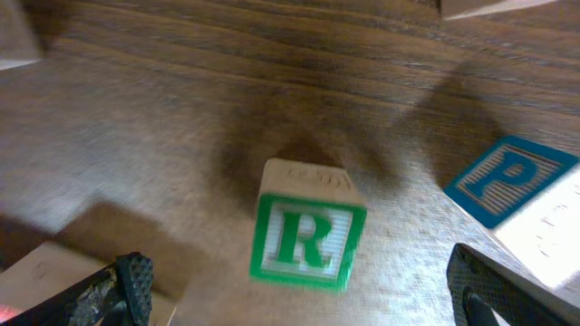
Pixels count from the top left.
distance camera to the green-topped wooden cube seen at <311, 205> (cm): 7.9
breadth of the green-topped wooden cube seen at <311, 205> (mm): 28
